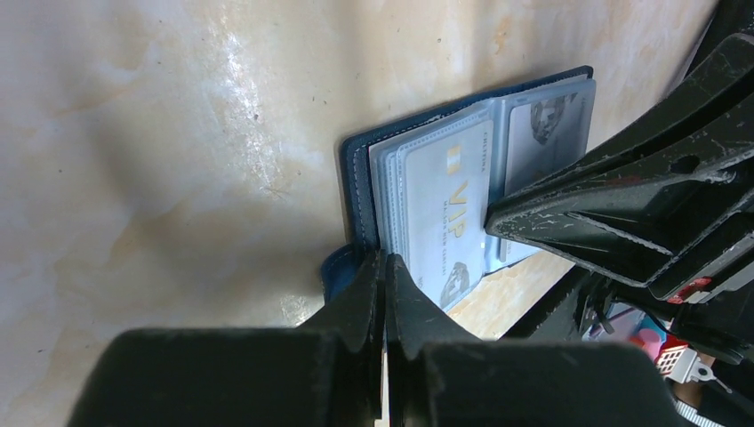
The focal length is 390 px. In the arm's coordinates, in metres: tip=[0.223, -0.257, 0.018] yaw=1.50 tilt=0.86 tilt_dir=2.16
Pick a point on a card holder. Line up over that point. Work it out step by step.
Card holder: pixel (341, 262)
Where the gripper would land: (369, 255)
Offset right in the image ≈ -0.016 m
Offset up in the image ≈ 0.004 m
Image right, in the arm's axes = (cos(yaw), sin(yaw)) = (cos(1.50), sin(1.50)) = (0.071, 0.997)
Image up, in the arm's axes = (-sin(yaw), cos(yaw)) = (-0.997, 0.071)
Move = offset right × image right + offset up × image up = -0.016 × (0.071, 0.997) + 0.004 × (-0.997, 0.071) = (-0.005, -0.016) m
Goal = tip + move = (0.223, -0.257) + (-0.005, -0.016) = (0.218, -0.273) m
Distance to move = √((-0.005)² + (-0.016)²) = 0.017 m
Lined up before moving (within 0.02 m)? 0.017 < 0.02, so yes
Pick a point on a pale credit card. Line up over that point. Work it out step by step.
Pale credit card: pixel (446, 184)
Where the gripper would land: (369, 255)
Offset right in the image ≈ 0.030 m
Offset up in the image ≈ 0.026 m
Image right, in the arm's axes = (cos(yaw), sin(yaw)) = (cos(1.50), sin(1.50)) = (0.071, 0.997)
Image up, in the arm's axes = (-sin(yaw), cos(yaw)) = (-0.997, 0.071)
Move = offset right × image right + offset up × image up = 0.030 × (0.071, 0.997) + 0.026 × (-0.997, 0.071) = (-0.024, 0.032) m
Goal = tip + move = (0.223, -0.257) + (-0.024, 0.032) = (0.199, -0.225) m
Distance to move = √((-0.024)² + 0.032²) = 0.040 m
Lined up before moving (within 0.02 m)? 0.040 ≥ 0.02, so no
